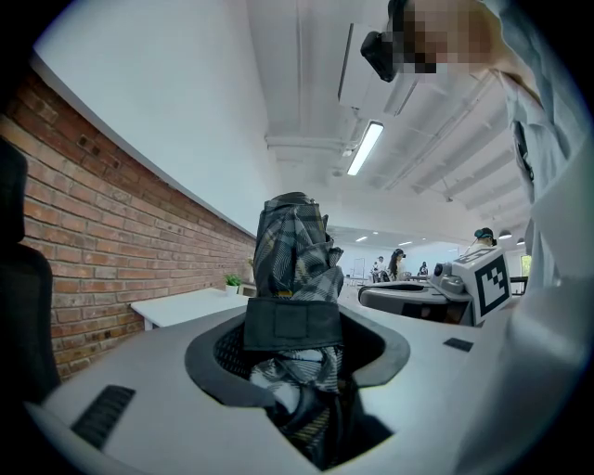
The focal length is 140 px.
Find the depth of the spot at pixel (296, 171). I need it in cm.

309.9 centimeters

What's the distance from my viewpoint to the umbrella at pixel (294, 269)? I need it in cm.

10.6 centimeters

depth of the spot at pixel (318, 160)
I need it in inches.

104.5 inches

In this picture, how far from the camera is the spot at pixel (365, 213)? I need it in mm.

3583 millimeters

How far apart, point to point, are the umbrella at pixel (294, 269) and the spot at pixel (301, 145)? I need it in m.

2.402 meters

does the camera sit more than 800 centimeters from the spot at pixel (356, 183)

no

